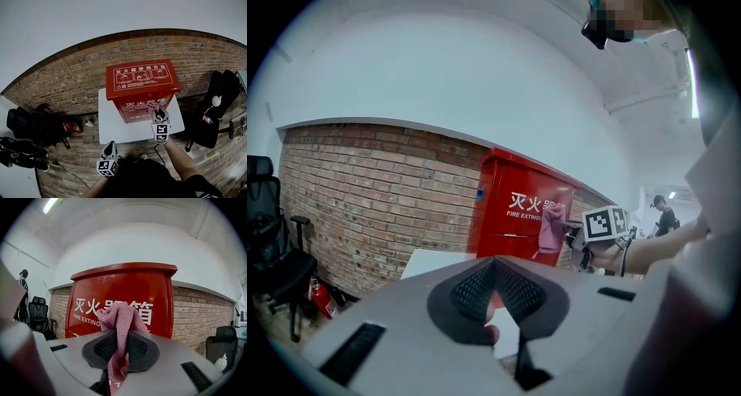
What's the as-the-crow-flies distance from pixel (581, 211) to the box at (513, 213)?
122.9 centimeters
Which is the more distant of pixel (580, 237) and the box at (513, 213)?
The box at (513, 213)
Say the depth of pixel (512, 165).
30.4 centimeters
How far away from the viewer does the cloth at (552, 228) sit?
33.0 centimeters
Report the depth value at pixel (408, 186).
58.1 centimeters
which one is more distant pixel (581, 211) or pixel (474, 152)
Pixel (581, 211)
